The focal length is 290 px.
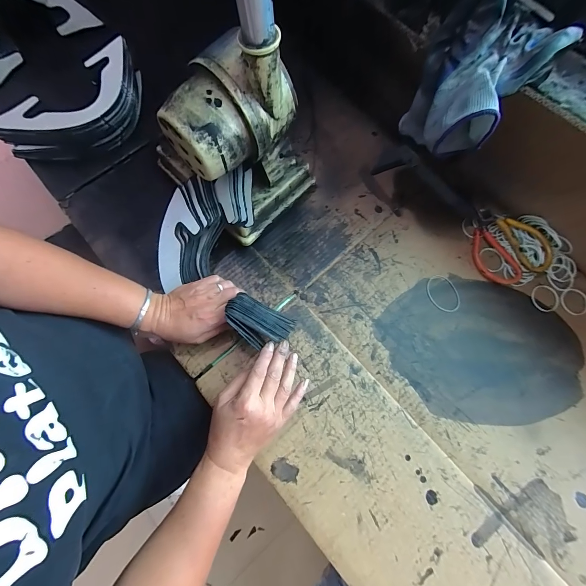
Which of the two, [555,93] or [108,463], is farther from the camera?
[555,93]

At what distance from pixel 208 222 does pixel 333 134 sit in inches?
12.18

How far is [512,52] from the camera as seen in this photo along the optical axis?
0.332m

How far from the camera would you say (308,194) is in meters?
0.502

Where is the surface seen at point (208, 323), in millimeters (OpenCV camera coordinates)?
(-112, 40, 382)

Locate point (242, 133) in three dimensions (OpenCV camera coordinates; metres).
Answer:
(-0.060, -0.186, 0.334)

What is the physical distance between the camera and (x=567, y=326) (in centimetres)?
45.1

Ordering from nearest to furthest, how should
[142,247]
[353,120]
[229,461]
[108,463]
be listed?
[108,463] → [229,461] → [142,247] → [353,120]

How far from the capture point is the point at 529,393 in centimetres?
42.0

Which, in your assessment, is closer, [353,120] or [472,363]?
[472,363]

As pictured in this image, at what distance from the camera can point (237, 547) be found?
980 millimetres

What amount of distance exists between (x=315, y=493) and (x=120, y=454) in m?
0.239

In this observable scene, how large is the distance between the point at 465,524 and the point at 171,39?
1.084 metres

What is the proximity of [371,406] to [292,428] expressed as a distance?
114 mm

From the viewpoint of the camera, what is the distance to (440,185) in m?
0.439

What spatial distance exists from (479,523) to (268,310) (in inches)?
14.99

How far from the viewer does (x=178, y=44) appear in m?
0.693

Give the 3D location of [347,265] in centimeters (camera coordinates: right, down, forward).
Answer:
(8.8, -4.6, 46.8)

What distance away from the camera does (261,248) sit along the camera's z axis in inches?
18.68

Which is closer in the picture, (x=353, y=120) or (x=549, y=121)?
(x=549, y=121)

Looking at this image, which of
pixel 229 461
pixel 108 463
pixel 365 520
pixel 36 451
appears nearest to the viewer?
pixel 36 451

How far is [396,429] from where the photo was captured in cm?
40.4

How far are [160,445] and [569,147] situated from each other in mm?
675
